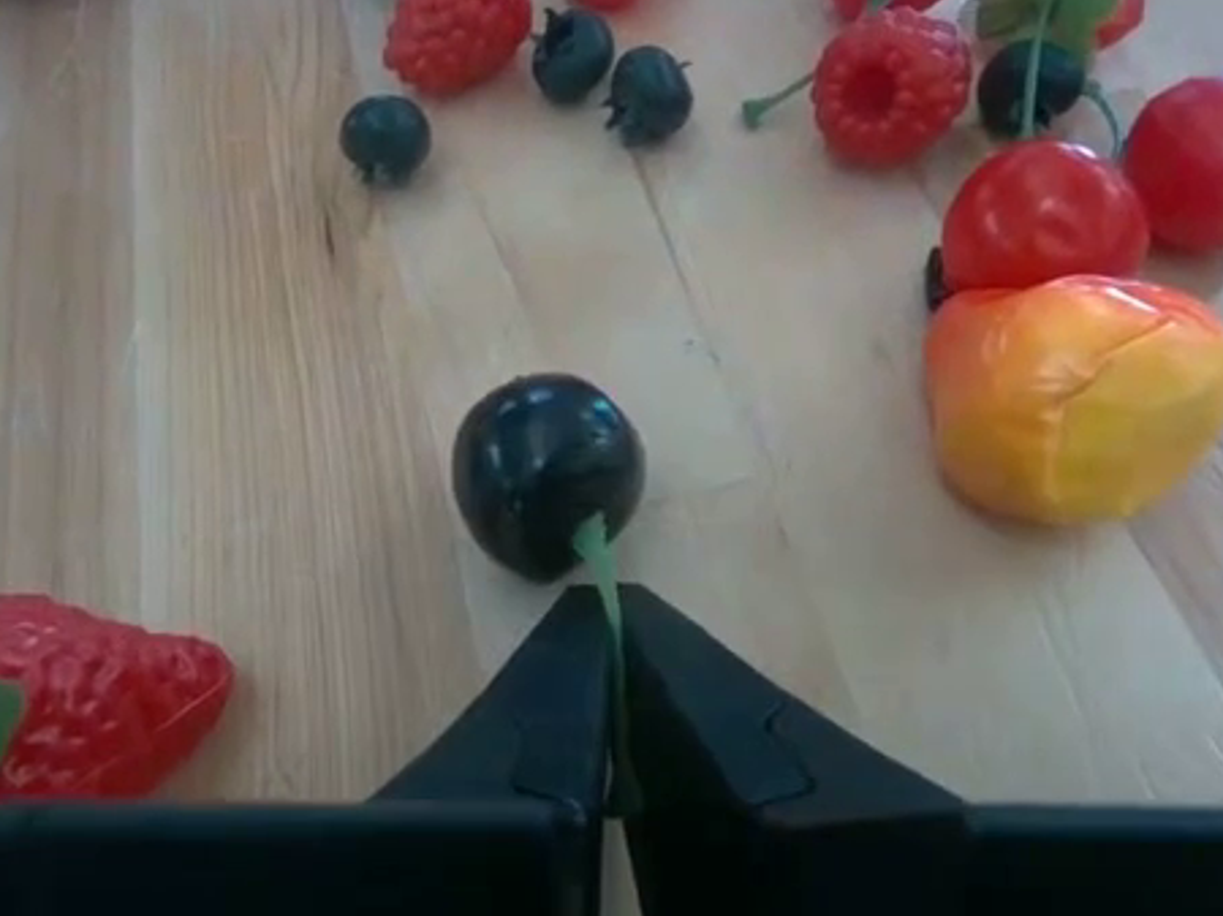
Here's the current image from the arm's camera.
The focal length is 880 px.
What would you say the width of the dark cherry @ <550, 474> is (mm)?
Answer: 24mm
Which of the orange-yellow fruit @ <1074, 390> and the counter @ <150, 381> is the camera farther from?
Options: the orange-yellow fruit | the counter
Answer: the counter
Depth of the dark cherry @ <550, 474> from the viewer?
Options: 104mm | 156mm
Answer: 104mm
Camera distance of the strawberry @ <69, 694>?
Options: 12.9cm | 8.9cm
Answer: 8.9cm
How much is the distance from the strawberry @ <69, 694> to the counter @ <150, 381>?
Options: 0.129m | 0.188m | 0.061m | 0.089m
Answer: 0.061m
